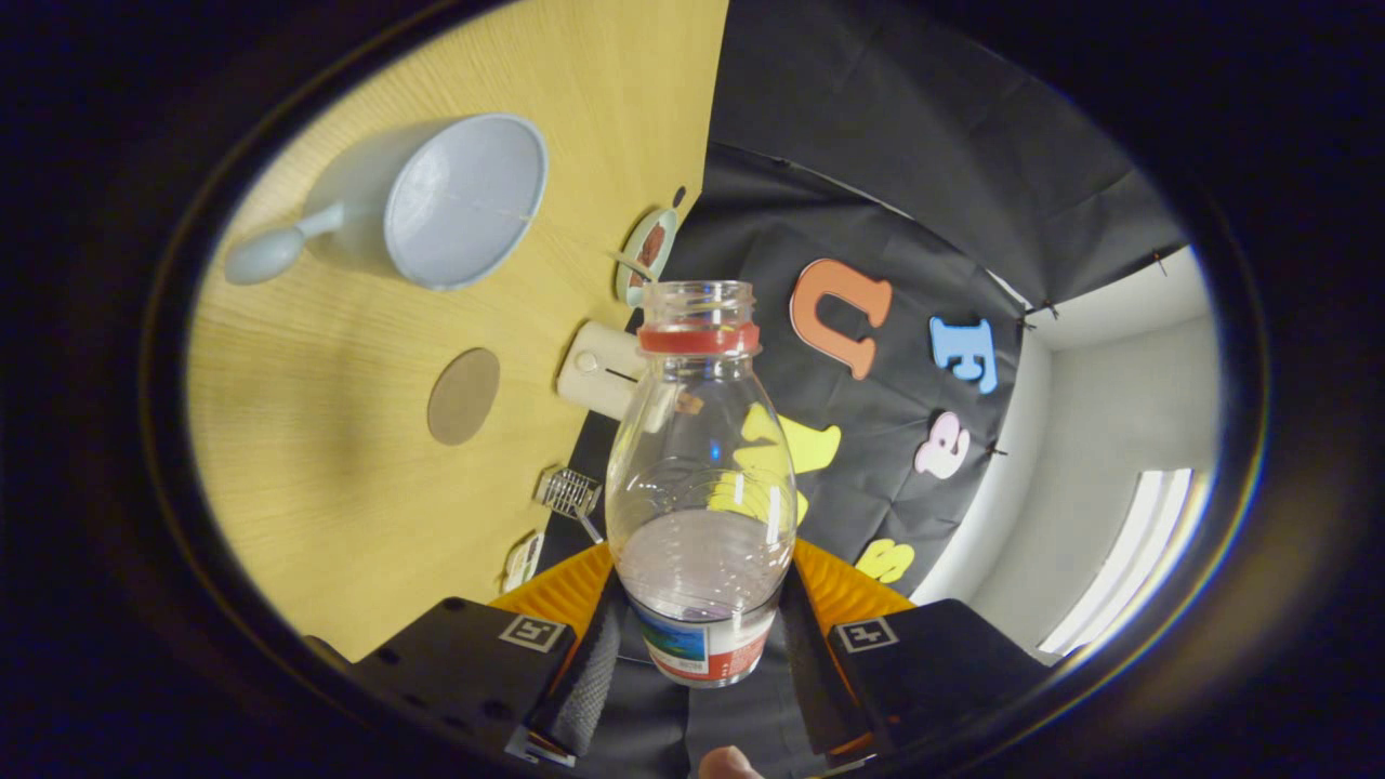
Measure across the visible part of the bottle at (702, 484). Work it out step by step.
Real span ≈ 5.6 cm
Edges: (607, 484), (794, 484)
Span in the image = 794 − 607 = 187 px
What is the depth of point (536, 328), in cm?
40.3
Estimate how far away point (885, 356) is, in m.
0.965
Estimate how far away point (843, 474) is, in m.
0.954
